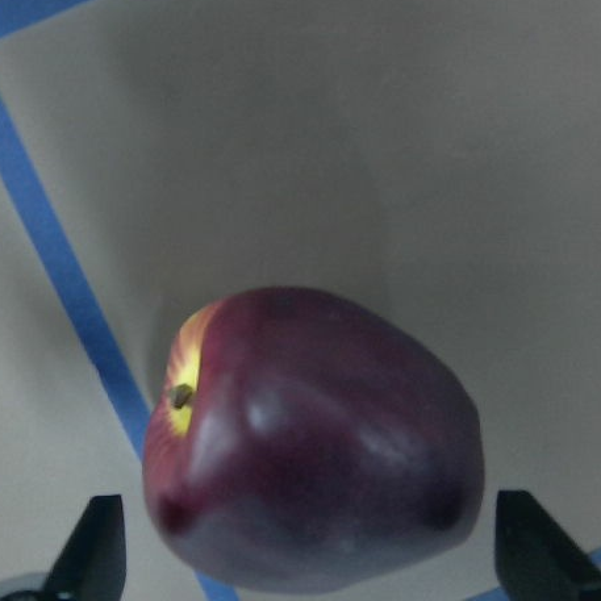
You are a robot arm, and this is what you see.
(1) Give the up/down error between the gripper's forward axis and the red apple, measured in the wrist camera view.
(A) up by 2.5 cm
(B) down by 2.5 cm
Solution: A
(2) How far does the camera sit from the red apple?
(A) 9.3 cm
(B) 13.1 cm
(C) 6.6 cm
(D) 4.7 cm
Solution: B
